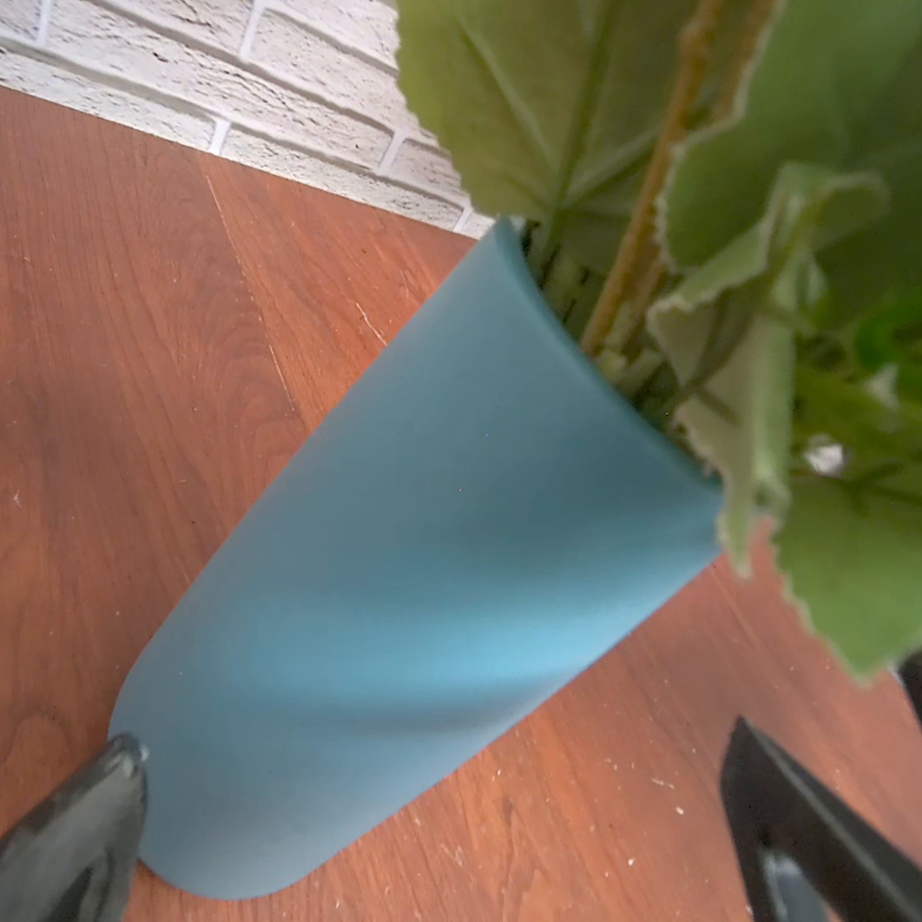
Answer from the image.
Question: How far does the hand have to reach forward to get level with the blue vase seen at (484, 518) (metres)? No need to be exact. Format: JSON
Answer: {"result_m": 0.02}

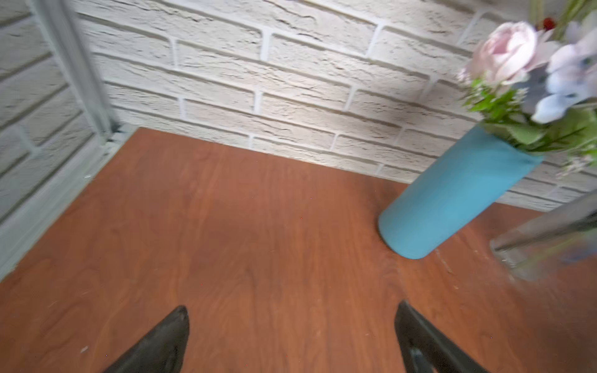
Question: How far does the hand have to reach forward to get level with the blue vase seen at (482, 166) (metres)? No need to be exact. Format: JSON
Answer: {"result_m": 0.18}

